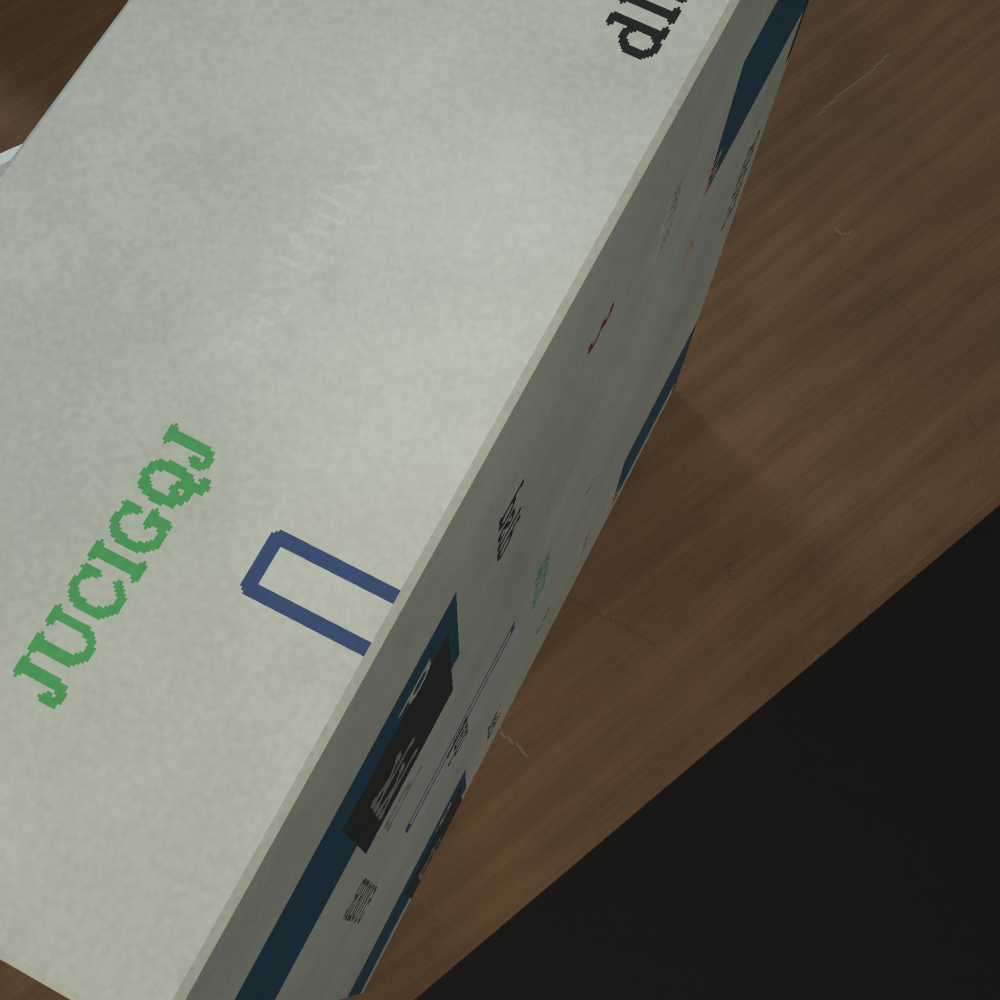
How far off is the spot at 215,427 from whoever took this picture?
About 12.4 cm.
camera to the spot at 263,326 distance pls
I'd estimate 12.8 cm.
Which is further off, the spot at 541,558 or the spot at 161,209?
The spot at 541,558 is the farther one.
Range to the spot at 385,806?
I'd estimate 17.8 cm.
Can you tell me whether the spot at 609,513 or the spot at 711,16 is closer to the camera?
That would be the spot at 711,16.
